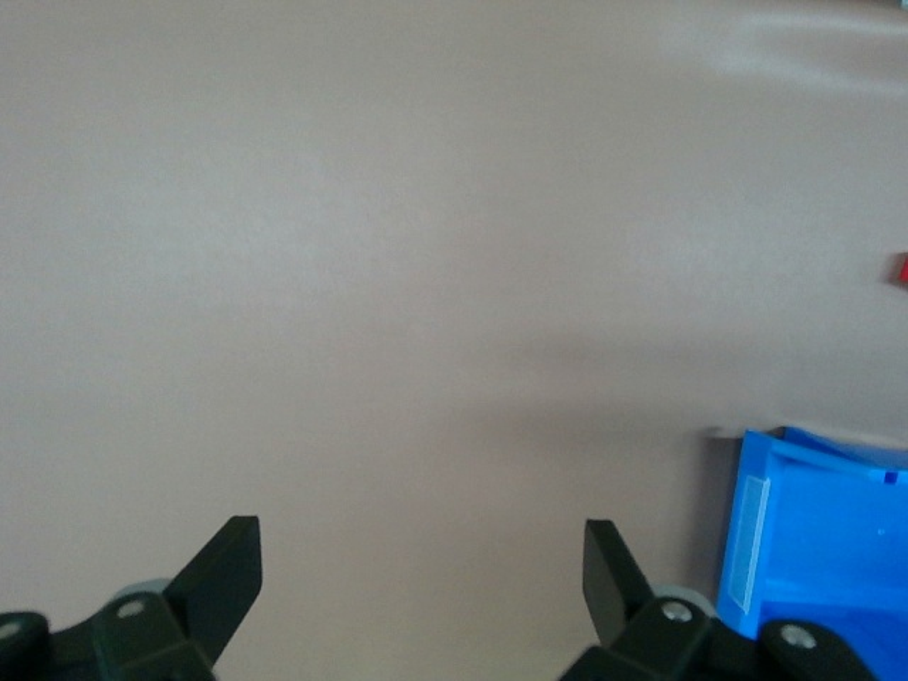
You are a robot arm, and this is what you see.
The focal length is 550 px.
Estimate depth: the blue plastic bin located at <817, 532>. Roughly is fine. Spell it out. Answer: sixty-six centimetres
